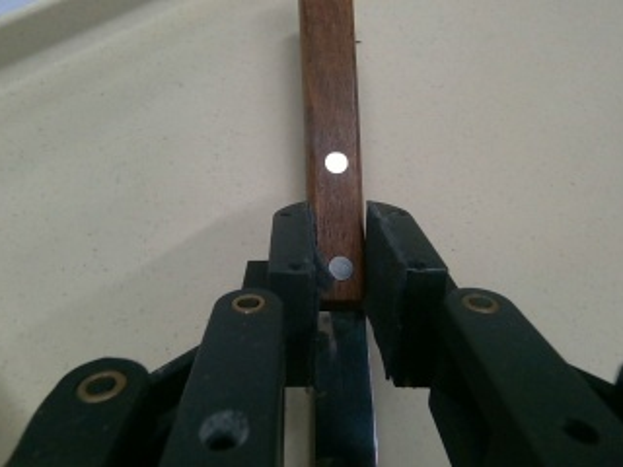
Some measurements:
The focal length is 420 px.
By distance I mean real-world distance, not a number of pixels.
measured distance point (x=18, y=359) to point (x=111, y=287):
1 inch
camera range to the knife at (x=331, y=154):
4 inches
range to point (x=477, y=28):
6 inches
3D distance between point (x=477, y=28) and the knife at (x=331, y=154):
4 inches
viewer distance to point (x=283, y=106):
5 inches
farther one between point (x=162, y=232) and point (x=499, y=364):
Point (x=162, y=232)
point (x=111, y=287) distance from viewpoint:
4 inches
